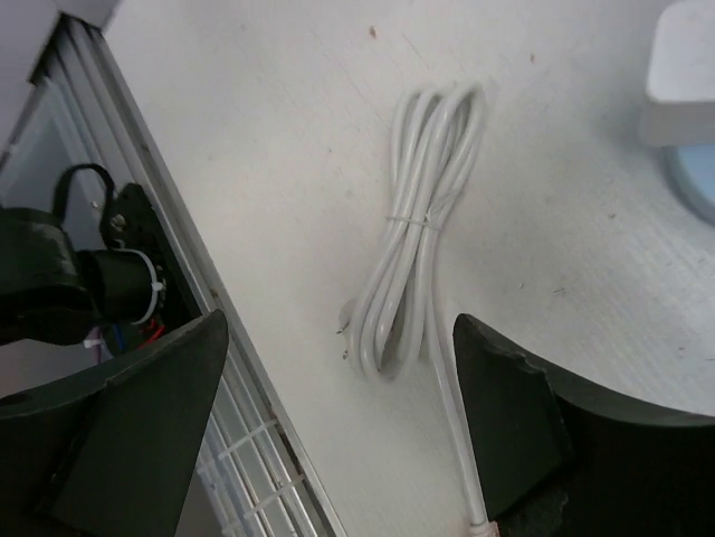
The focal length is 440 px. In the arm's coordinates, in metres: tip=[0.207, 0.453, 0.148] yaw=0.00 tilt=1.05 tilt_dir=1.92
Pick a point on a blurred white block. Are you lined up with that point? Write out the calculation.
Blurred white block: pixel (682, 73)
Spot straight below the gripper: (456, 316)
Error right in the picture ≈ 0.101 m
Error up in the picture ≈ 0.078 m
Picture right, in the arm's axes = (cos(yaw), sin(yaw)) = (cos(0.00), sin(0.00)) = (1.000, 0.000)
Picture up, in the arm's axes = (-sin(yaw), cos(yaw)) = (0.000, 1.000)
Move = error right × picture right + error up × picture up = 0.101 × (1.000, 0.000) + 0.078 × (0.000, 1.000) = (0.101, 0.078) m
Goal = tip + move = (0.207, 0.453) + (0.101, 0.078) = (0.308, 0.531) m
Distance to move = √(0.101² + 0.078²) = 0.128 m
Lined up (within 0.02 m)? 0.128 ≥ 0.02, so no
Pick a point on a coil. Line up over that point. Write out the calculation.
Coil: pixel (419, 252)
Spot straight below the gripper: (456, 316)
Error right in the picture ≈ -0.013 m
Error up in the picture ≈ 0.036 m
Picture right, in the arm's axes = (cos(yaw), sin(yaw)) = (cos(0.00), sin(0.00)) = (1.000, 0.000)
Picture up, in the arm's axes = (-sin(yaw), cos(yaw)) = (0.000, 1.000)
Move = error right × picture right + error up × picture up = -0.013 × (1.000, 0.000) + 0.036 × (0.000, 1.000) = (-0.013, 0.036) m
Goal = tip + move = (0.207, 0.453) + (-0.013, 0.036) = (0.194, 0.489) m
Distance to move = √((-0.013)² + 0.036²) = 0.038 m
Already lined up (within 0.02 m)? 0.038 ≥ 0.02, so no
